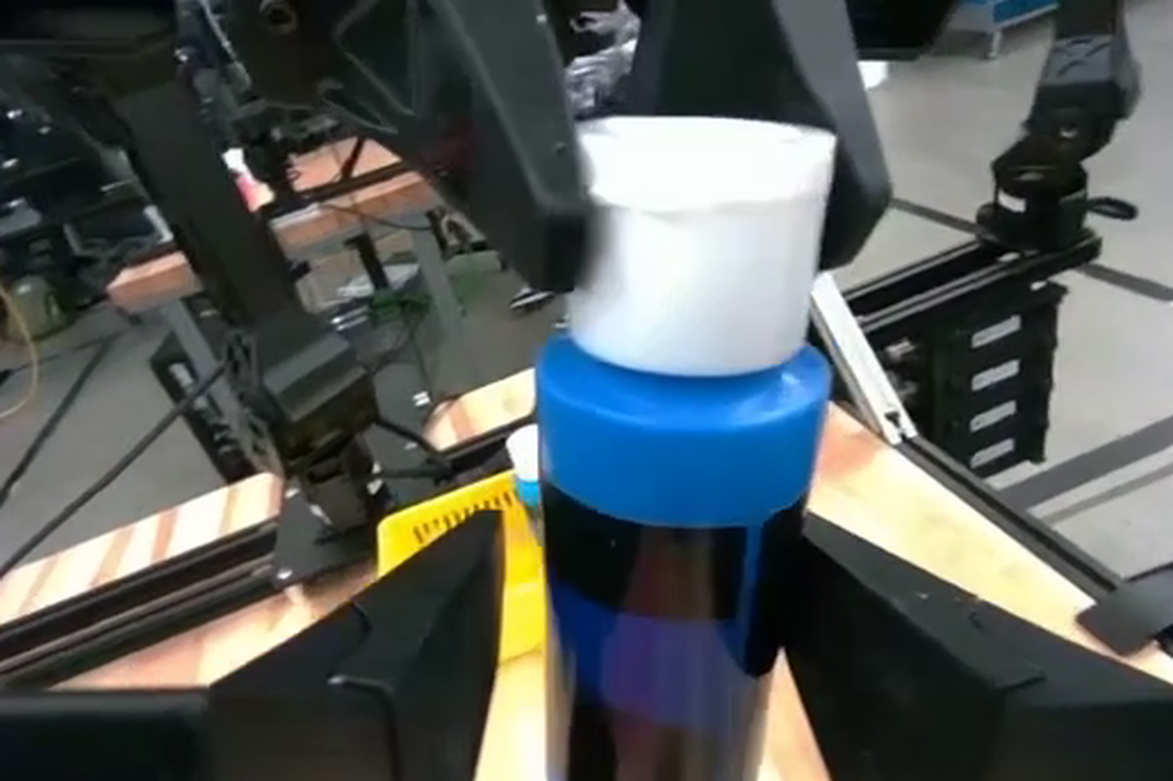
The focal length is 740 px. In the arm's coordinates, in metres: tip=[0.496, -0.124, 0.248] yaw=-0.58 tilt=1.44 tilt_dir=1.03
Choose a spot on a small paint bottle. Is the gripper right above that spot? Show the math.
Small paint bottle: pixel (677, 524)
Spot straight below the gripper: (646, 545)
Error right in the image ≈ 0.007 m
Error up in the image ≈ -0.025 m, after correcting for the viewing angle (in raw pixels, the point is above the landing spot)
Image right, in the arm's axes = (cos(yaw), sin(yaw)) = (cos(-0.58), sin(-0.58)) = (0.836, -0.548)
Image up, in the arm's axes = (-sin(yaw), cos(yaw)) = (0.548, 0.836)
Move = error right · image right + error up · image up = 0.007 · (0.836, -0.548) + (-0.025) · (0.548, 0.836) = (-0.008, -0.025) m
Goal = tip + move = (0.496, -0.124) + (-0.008, -0.025) = (0.488, -0.149) m
Length of the move = √((-0.008)² + (-0.025)²) = 0.026 m
Lined up (within 0.02 m)? 0.026 ≥ 0.02, so no
